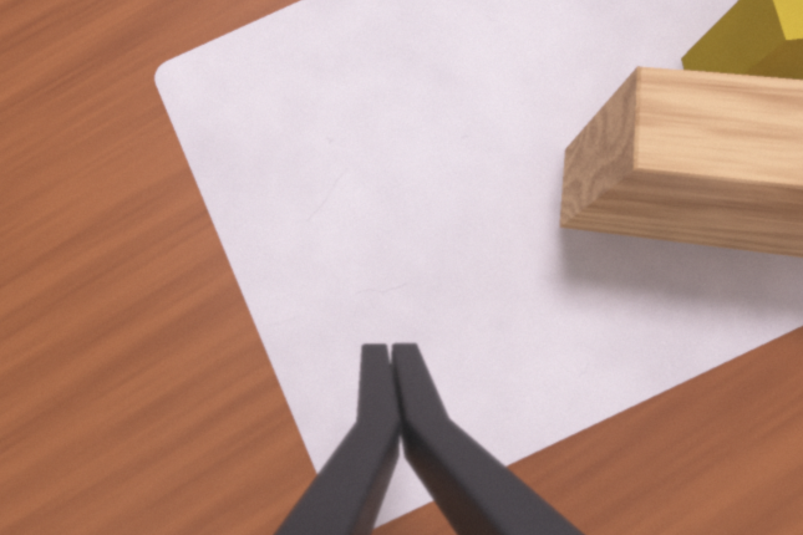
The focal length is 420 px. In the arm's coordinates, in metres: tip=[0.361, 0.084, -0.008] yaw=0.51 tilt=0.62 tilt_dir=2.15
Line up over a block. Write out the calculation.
Block: at (725, 164)
Spot straight below the gripper: (383, 365)
Offset right in the image ≈ 0.093 m
Offset up in the image ≈ 0.051 m
Image right, in the arm's axes = (cos(yaw), sin(yaw)) = (cos(0.51), sin(0.51)) = (0.873, 0.488)
Image up, in the arm's axes = (-sin(yaw), cos(yaw)) = (-0.488, 0.873)
Move = offset right × image right + offset up × image up = 0.093 × (0.873, 0.488) + 0.051 × (-0.488, 0.873) = (0.056, 0.090) m
Goal = tip + move = (0.361, 0.084) + (0.056, 0.090) = (0.417, 0.174) m
Length of the move = √(0.056² + 0.090²) = 0.106 m
Lined up to begin with (within 0.02 m)? 0.106 ≥ 0.02, so no
